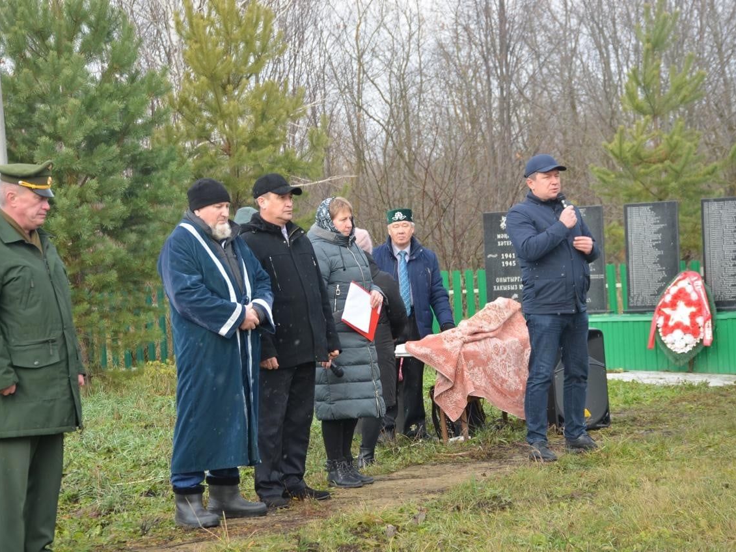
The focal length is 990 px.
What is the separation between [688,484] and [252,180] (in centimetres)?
995

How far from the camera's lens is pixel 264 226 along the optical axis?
5.92m

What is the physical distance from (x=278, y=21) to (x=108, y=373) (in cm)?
1373

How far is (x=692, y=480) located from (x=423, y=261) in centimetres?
347

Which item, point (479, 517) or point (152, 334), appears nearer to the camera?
point (479, 517)

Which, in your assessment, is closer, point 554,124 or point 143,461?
point 143,461

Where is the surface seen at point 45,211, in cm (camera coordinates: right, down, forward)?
(-152, -30, 462)

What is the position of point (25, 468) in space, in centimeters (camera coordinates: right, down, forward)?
(-152, 86, 436)

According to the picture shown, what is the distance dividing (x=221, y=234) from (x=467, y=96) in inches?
869

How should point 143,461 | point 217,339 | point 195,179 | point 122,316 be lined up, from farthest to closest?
point 195,179 → point 122,316 → point 143,461 → point 217,339

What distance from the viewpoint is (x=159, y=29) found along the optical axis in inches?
903

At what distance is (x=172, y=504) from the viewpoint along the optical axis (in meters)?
6.01

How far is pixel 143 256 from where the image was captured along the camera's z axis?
11988 mm

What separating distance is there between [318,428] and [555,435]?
85.9 inches

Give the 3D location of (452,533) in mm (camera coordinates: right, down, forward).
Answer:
(395, 1204, 4616)

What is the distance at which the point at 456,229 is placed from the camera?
69.2 feet

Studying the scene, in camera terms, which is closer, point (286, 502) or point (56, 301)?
point (56, 301)

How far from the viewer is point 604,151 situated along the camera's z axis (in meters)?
27.5

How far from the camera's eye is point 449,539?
451cm

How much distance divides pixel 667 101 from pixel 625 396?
9.47 m

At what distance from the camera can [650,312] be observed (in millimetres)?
14028

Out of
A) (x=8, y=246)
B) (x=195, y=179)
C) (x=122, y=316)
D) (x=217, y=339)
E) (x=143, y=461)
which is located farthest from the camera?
(x=195, y=179)

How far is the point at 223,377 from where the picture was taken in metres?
5.26
